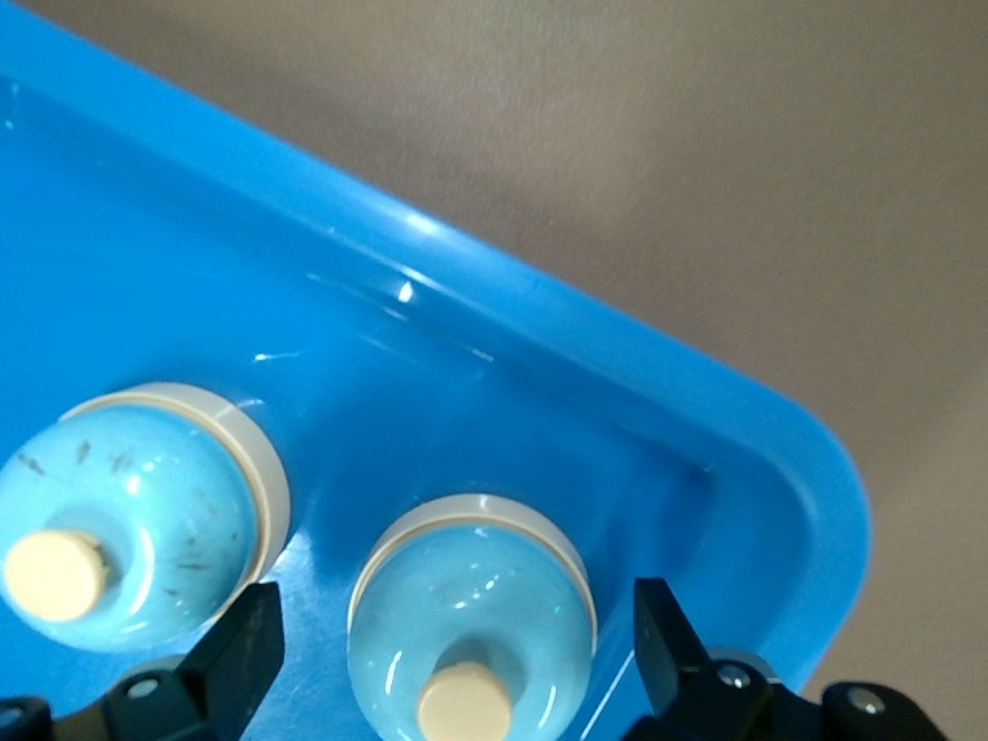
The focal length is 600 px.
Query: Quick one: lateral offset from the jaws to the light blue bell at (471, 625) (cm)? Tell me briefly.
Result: Just about 0.5 cm right.
